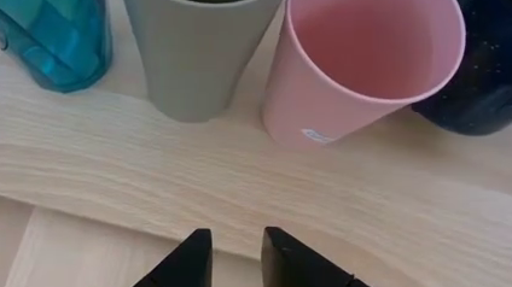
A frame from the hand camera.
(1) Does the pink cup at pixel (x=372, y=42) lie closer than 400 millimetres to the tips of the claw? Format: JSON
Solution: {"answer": true}
